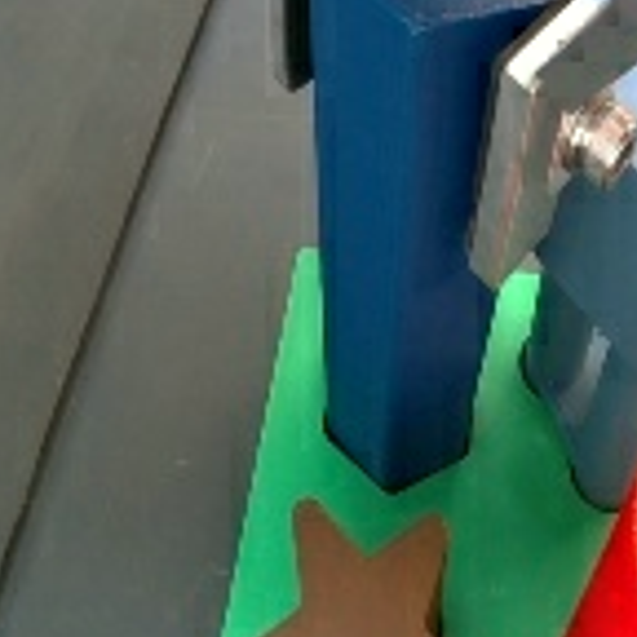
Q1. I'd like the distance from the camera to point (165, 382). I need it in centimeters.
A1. 30.2cm, roughly.

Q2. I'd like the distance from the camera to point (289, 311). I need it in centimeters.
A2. 25.2cm, roughly.

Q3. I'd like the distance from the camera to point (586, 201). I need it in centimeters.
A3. 15.3cm, roughly.

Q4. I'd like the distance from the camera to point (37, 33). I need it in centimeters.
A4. 32.6cm, roughly.

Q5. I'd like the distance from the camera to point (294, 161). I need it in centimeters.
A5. 35.5cm, roughly.

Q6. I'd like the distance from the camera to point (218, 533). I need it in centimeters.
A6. 27.0cm, roughly.

